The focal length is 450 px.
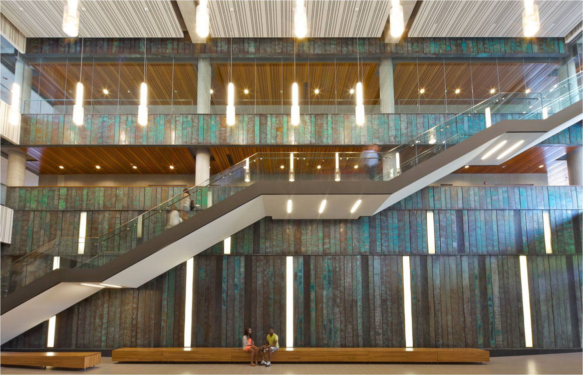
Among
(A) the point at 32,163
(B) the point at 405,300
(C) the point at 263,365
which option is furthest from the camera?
(A) the point at 32,163

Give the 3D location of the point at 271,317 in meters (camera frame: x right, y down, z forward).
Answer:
(-0.64, 4.22, 14.52)

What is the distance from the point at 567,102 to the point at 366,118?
240 inches

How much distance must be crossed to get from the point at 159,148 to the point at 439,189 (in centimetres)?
993

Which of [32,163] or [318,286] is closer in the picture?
[318,286]

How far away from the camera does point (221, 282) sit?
14.8m

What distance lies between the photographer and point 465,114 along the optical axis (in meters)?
13.8

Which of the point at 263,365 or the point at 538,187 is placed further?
the point at 538,187

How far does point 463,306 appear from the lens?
47.8 ft

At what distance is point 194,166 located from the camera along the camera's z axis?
707 inches

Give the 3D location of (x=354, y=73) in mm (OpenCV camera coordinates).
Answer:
(2422, -4391, 17281)

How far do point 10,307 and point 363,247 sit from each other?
10.5 m

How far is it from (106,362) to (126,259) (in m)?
3.42

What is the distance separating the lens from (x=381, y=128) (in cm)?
1581

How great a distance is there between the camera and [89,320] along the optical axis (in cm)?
1446

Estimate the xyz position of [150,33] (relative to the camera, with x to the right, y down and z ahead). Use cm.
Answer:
(-486, -531, 1541)

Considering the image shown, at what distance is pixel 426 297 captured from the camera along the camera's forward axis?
14664mm

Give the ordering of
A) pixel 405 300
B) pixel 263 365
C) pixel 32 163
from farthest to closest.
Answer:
pixel 32 163 > pixel 405 300 > pixel 263 365

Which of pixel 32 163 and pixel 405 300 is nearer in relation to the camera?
pixel 405 300

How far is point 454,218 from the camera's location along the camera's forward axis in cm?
1528

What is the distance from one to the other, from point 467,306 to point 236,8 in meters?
12.1

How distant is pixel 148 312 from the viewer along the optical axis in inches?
573

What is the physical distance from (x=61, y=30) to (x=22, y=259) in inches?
308
